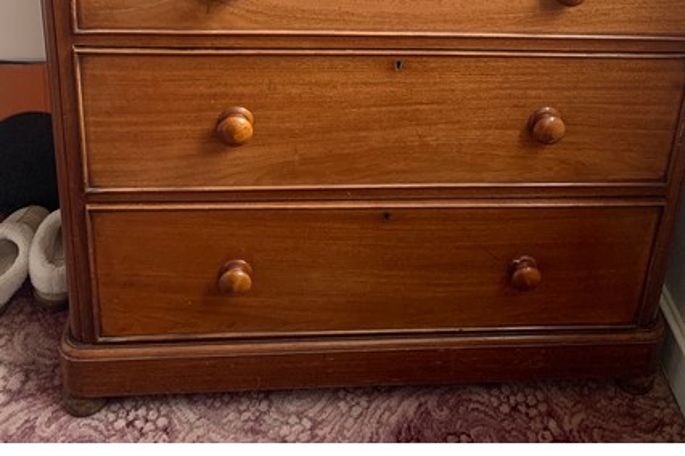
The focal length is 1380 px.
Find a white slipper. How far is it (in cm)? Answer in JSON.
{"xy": [49, 264], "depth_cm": 256.1}
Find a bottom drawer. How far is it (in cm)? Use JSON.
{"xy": [365, 265], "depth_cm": 231.3}
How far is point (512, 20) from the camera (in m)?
2.14
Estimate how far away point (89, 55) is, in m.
2.09
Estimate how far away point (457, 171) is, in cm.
225.0
